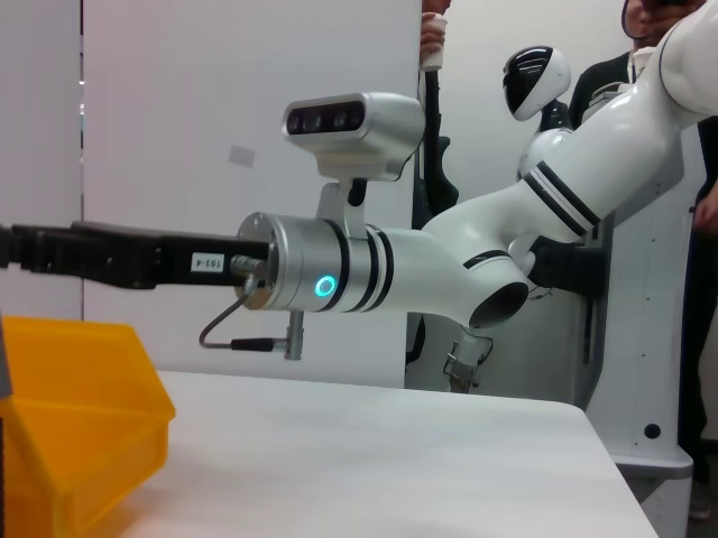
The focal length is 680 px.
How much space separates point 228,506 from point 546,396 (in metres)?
2.009

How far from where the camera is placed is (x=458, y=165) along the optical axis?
2320 mm

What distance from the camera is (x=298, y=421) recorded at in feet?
2.143

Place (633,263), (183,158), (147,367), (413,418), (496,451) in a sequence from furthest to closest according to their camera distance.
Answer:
(633,263), (183,158), (413,418), (496,451), (147,367)

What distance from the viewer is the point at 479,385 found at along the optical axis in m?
2.207

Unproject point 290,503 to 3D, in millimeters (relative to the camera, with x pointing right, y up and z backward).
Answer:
(-44, -164, -484)

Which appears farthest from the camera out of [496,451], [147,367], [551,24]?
[551,24]

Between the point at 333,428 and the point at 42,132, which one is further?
the point at 42,132

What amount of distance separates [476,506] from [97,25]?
66.3cm

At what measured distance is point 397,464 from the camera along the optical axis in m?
0.562

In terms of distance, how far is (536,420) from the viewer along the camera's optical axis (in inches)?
27.12

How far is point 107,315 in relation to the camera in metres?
0.835

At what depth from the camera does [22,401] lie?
19.44 inches

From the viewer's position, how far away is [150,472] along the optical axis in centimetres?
45.4

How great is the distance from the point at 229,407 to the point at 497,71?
1.863 m

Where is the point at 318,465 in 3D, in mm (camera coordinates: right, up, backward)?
(-28, -156, -552)

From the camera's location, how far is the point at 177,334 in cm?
82.8

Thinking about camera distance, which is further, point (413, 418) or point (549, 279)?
point (549, 279)

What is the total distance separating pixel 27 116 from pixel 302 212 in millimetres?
305

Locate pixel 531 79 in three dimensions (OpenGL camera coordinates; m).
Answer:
(0.465, 0.504, -1.791)

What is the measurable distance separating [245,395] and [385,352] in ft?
0.565

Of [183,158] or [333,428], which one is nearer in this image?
[333,428]

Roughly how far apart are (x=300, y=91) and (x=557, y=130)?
115.3 cm
